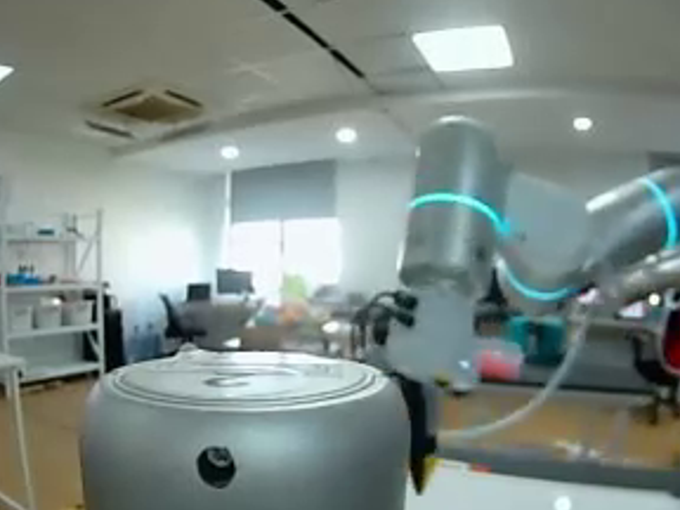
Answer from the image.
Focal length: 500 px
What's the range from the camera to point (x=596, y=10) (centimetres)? Looks like 245 cm.
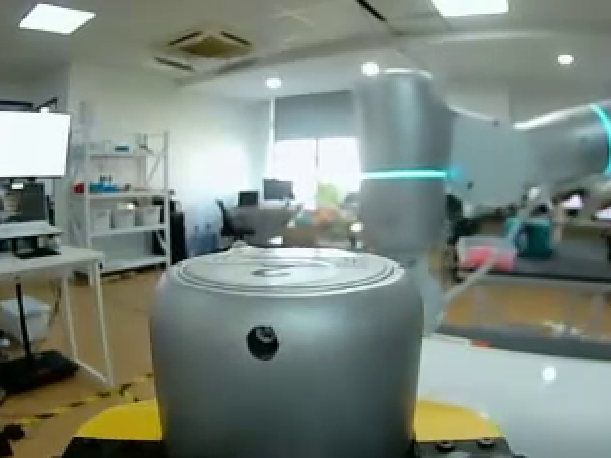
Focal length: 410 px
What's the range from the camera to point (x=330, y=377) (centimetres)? Looks like 6 cm.
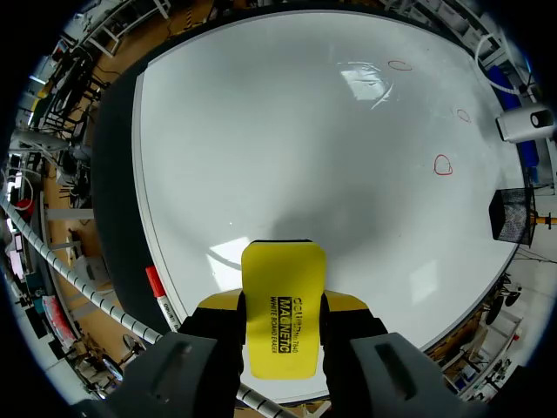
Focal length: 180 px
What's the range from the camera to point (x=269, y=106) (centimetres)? Looks like 16 cm.
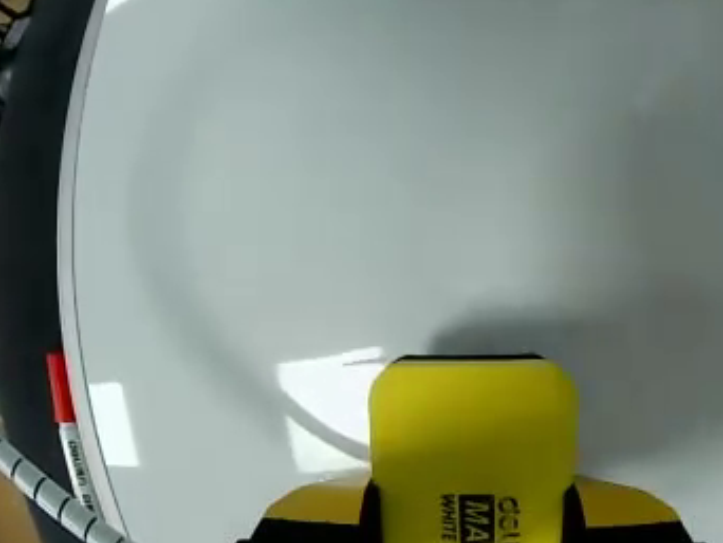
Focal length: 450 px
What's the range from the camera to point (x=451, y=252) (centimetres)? Looks like 14 cm.
